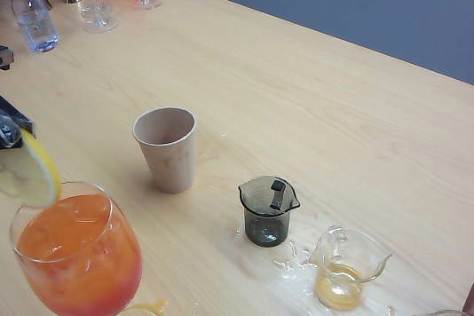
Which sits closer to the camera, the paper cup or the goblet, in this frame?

Going with the goblet.

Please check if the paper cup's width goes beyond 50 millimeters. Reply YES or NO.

YES

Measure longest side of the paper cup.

107 millimeters end to end.

